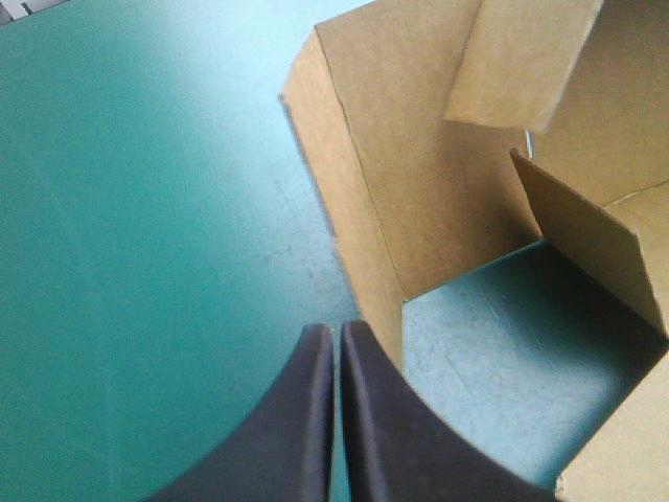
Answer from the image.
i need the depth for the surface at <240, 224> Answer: Approximately 393 millimetres.
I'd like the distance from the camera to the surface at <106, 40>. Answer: Its depth is about 518 millimetres.
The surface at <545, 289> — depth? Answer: Somewhere near 342 millimetres.
